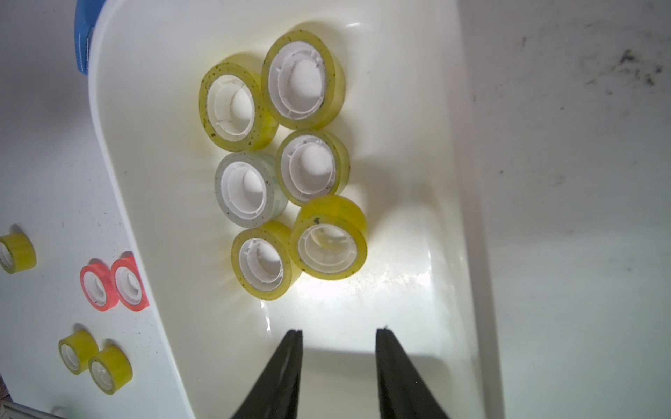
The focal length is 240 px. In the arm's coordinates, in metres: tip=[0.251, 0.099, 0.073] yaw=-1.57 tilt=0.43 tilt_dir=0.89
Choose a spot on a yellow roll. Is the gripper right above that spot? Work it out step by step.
Yellow roll: pixel (328, 246)
Going straight down, the gripper lands at: (369, 271)
Offset right in the picture ≈ -0.024 m
Offset up in the picture ≈ 0.017 m
Picture right, in the arm's axes = (cos(yaw), sin(yaw)) = (cos(-1.57), sin(-1.57)) = (0.001, -1.000)
Picture up, in the arm's axes = (-sin(yaw), cos(yaw)) = (1.000, 0.001)
Move = offset right × picture right + offset up × picture up = -0.024 × (0.001, -1.000) + 0.017 × (1.000, 0.001) = (0.017, 0.024) m
Target = tip + move = (0.251, 0.099) + (0.017, 0.024) = (0.268, 0.123) m
Length of the move = √(0.017² + 0.024²) = 0.029 m
Lined up (within 0.02 m)? 0.029 ≥ 0.02, so no
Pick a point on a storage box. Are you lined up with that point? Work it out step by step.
Storage box: pixel (399, 309)
Going straight down, the gripper lands at: (369, 271)
Offset right in the picture ≈ 0.020 m
Offset up in the picture ≈ -0.022 m
Picture right, in the arm's axes = (cos(yaw), sin(yaw)) = (cos(-1.57), sin(-1.57)) = (0.001, -1.000)
Picture up, in the arm's axes = (-sin(yaw), cos(yaw)) = (1.000, 0.001)
Move = offset right × picture right + offset up × picture up = 0.020 × (0.001, -1.000) + (-0.022) × (1.000, 0.001) = (-0.022, -0.020) m
Target = tip + move = (0.251, 0.099) + (-0.022, -0.020) = (0.229, 0.079) m
Length of the move = √((-0.022)² + (-0.020)²) = 0.030 m
Lined up (within 0.02 m)? 0.030 ≥ 0.02, so no
